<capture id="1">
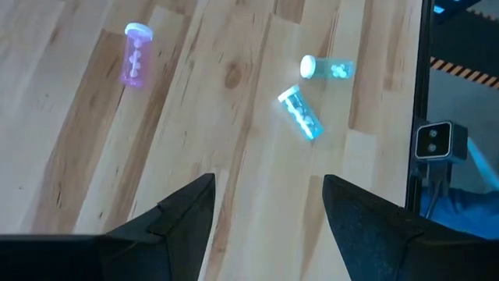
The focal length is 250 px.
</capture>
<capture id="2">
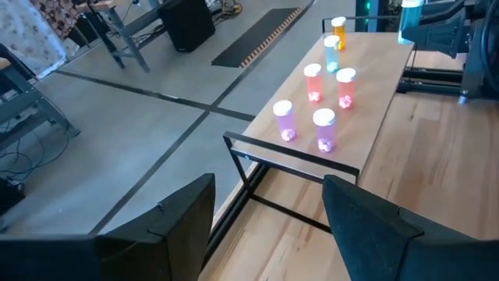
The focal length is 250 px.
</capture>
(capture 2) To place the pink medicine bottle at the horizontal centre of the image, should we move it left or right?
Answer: Left
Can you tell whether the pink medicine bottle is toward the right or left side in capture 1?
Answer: Left
